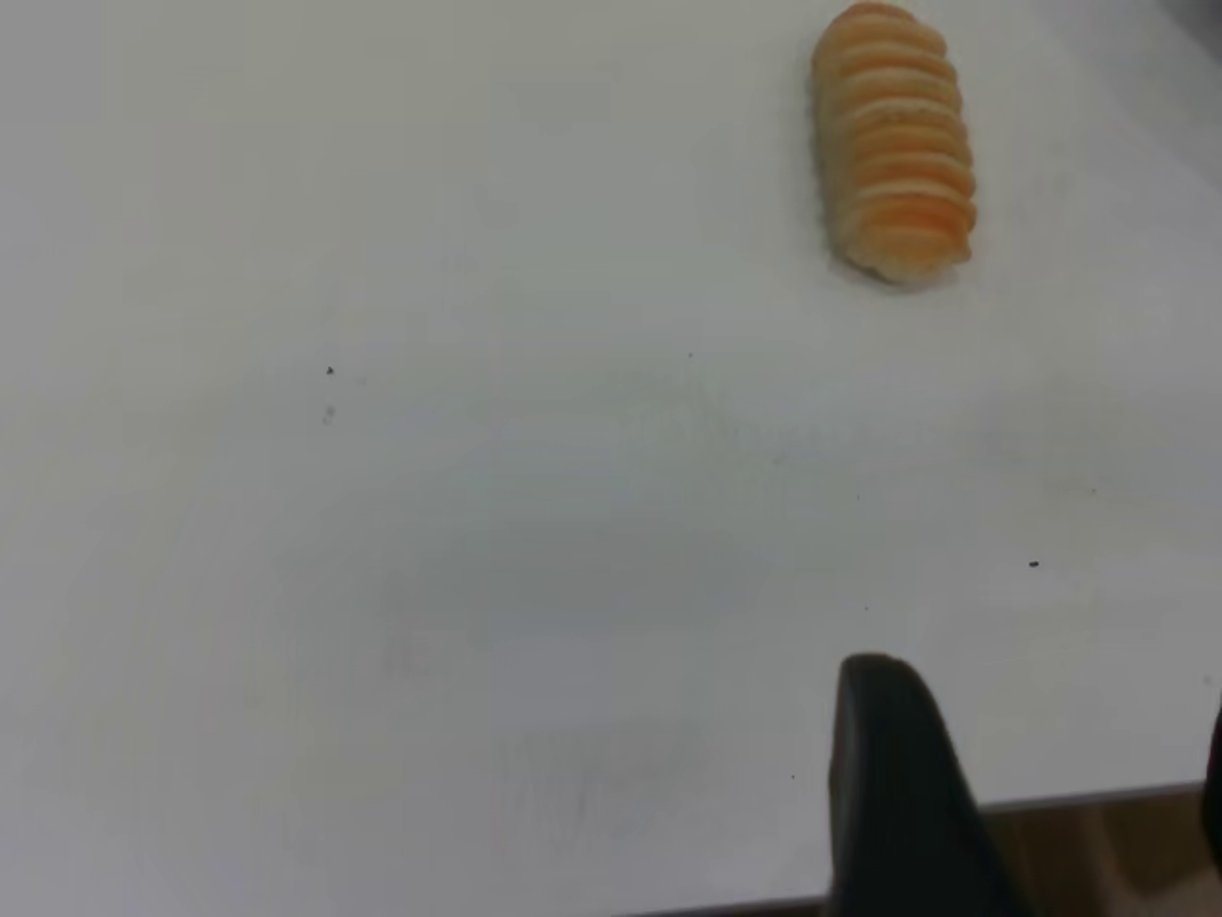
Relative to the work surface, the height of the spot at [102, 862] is 0 cm.
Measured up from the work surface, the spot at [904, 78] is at 4 cm.
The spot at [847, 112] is 3 cm above the work surface.
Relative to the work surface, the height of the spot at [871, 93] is 4 cm.
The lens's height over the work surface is 43 cm.
